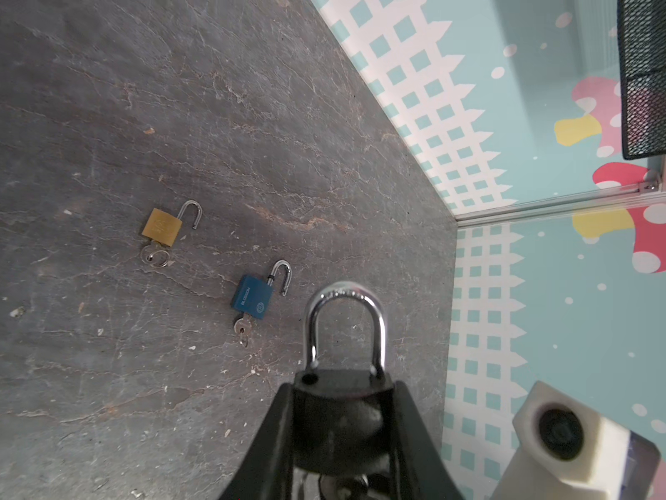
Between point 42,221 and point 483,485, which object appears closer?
point 42,221

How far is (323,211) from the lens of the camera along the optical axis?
408 mm

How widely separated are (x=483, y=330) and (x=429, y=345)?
0.190 m

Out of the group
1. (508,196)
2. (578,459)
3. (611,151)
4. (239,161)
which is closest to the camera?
(578,459)

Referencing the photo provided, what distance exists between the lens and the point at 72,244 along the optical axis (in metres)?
0.210

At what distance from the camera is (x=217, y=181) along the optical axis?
0.295m

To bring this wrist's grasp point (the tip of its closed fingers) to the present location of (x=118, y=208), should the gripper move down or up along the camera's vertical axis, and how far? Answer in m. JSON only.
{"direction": "up", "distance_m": 0.081}

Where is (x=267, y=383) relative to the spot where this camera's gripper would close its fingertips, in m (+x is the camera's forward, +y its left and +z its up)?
(0.224, 0.074, -0.092)

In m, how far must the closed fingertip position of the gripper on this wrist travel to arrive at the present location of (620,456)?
0.121

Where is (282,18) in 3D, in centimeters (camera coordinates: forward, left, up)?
(37.9, 7.1, 30.1)

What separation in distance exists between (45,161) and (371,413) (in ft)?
0.886

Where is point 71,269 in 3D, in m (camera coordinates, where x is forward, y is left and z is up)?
(0.209, 0.192, -0.013)

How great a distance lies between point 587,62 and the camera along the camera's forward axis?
1.445 ft

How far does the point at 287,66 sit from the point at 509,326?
2.299ft

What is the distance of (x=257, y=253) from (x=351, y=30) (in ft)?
1.388

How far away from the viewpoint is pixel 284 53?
0.377 metres

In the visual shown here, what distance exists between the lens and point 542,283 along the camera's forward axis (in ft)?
2.183

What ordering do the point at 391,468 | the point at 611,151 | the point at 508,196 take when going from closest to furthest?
the point at 391,468 → the point at 611,151 → the point at 508,196

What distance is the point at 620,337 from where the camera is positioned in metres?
0.539

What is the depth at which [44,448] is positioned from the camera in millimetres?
194

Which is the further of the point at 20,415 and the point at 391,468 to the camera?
the point at 20,415

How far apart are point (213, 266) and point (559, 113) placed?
659mm

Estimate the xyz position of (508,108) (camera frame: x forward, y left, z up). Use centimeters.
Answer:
(53.8, -34.9, 26.3)

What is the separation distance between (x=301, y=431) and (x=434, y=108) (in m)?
0.636

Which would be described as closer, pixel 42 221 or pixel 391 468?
pixel 391 468

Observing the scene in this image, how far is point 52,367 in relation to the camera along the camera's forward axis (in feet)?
0.652

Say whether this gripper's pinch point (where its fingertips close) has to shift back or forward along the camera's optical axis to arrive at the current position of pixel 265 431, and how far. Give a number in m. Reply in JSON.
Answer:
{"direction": "back", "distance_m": 0.023}
